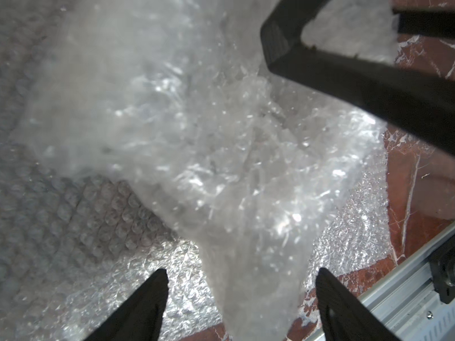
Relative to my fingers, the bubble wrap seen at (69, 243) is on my left.
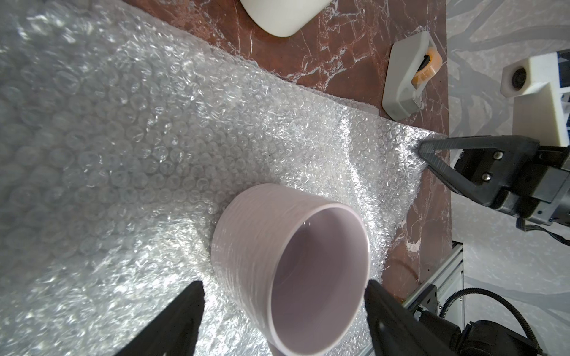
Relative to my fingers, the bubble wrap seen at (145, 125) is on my left.
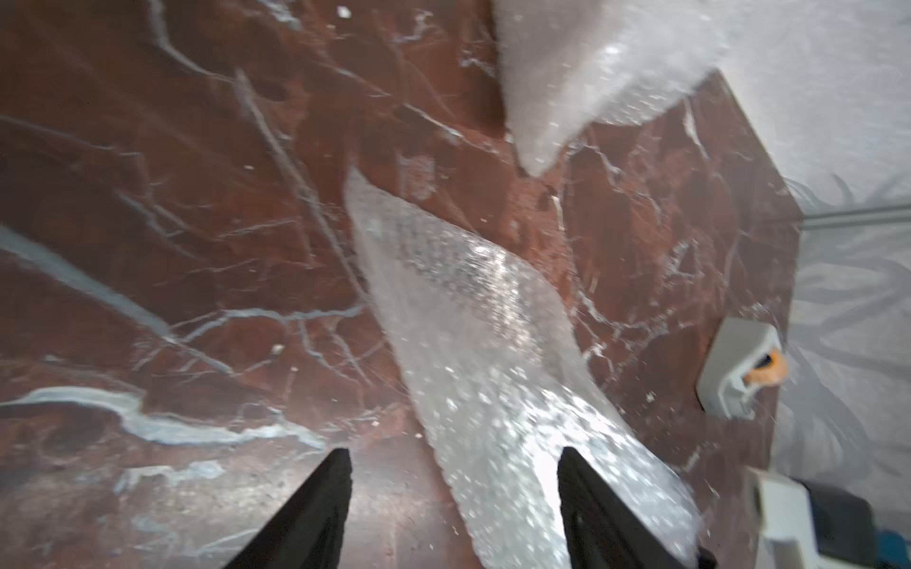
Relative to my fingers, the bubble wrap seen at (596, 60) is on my right.
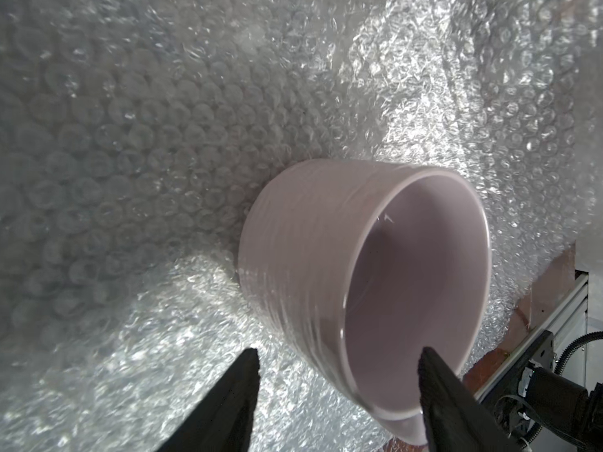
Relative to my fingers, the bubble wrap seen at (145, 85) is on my left.
